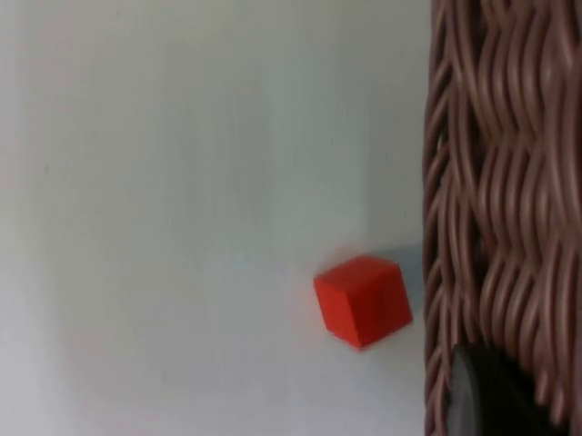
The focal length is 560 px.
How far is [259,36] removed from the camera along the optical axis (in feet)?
0.76

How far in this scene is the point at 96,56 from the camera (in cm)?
20.5

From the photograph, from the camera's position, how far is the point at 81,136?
8.10 inches

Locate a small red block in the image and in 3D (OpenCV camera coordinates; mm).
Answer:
(364, 301), at (29, 31, 235)

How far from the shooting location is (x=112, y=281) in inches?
8.52

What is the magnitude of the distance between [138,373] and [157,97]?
0.11 metres

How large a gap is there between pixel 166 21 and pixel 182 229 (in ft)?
0.26

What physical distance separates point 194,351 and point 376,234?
101 millimetres

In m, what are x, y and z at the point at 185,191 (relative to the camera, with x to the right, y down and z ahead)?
(-0.044, -0.015, 0.225)

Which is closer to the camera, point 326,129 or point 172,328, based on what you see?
point 172,328

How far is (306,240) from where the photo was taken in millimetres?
252

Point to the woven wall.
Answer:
(500,182)

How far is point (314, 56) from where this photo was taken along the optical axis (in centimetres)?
24.3

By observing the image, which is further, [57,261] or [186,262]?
[186,262]

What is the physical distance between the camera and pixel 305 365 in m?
0.26

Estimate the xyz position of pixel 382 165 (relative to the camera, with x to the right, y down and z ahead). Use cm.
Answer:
(4.2, -3.0, 26.6)

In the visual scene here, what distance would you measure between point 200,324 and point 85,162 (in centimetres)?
8.0

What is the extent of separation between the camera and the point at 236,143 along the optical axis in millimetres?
232
